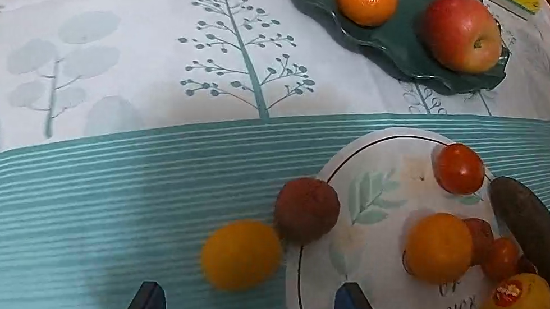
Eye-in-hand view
In a photo editor, should I drag the yellow fruit at 242,253 left or right to bring it horizontally closer to the small orange at 367,0?
a) right
b) left
a
Which way do you tap the small orange at 367,0, right or left in this view, to close the gap between it and the yellow fruit at 242,253?
a) right
b) left
b
With y measured upward from the image's bottom edge, which of the small orange at 367,0 or the yellow fruit at 242,253 comes first when sorting by y descending?
a) the yellow fruit
b) the small orange
b
To crop the small orange at 367,0 out of the photo while keeping the yellow fruit at 242,253, which edge should you trim from: top or bottom?
a) top
b) bottom
a
